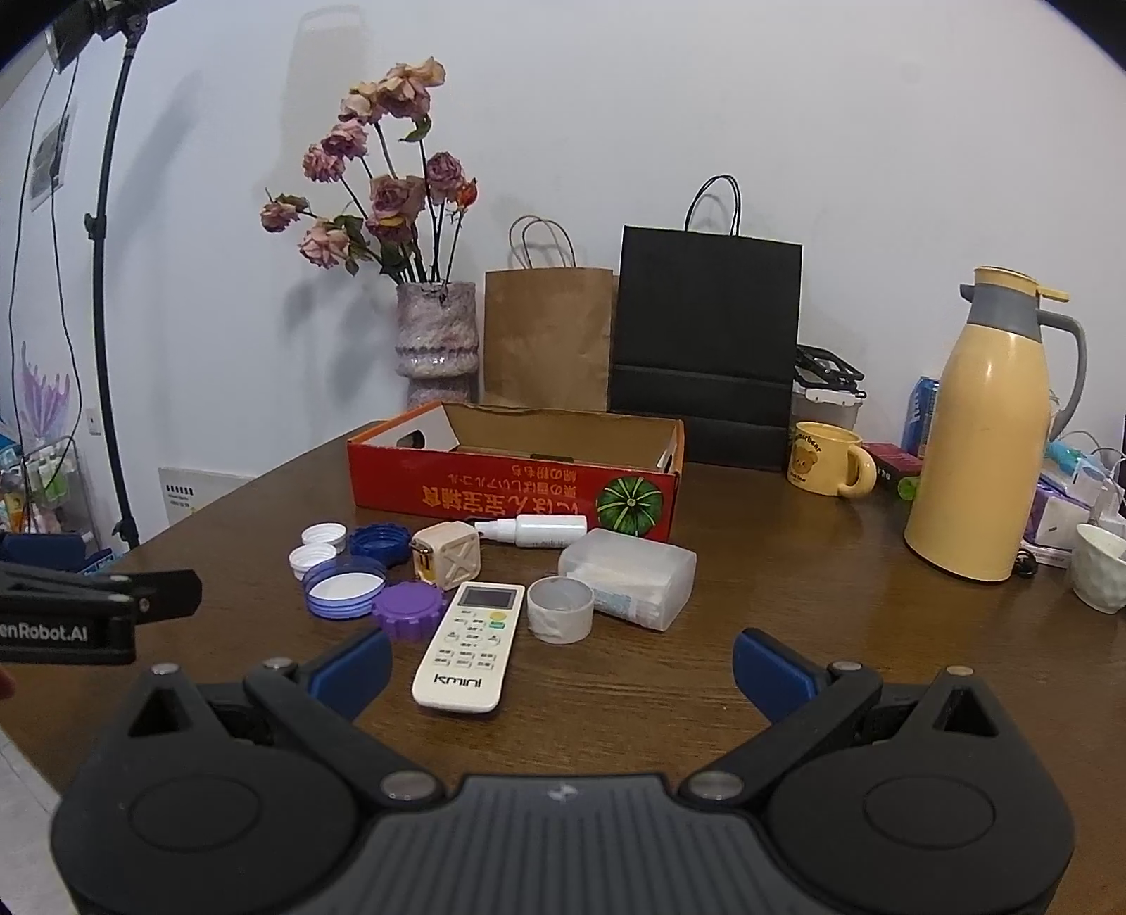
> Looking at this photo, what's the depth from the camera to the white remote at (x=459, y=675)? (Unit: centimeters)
26.9 centimeters
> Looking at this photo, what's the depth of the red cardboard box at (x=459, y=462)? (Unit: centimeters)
48.0 centimeters
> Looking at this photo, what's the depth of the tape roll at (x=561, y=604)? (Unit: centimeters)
34.2 centimeters
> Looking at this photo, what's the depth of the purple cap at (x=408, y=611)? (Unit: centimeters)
33.0 centimeters
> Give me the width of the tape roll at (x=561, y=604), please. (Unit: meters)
0.042 meters
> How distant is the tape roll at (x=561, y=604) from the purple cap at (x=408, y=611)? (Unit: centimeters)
10.1 centimeters
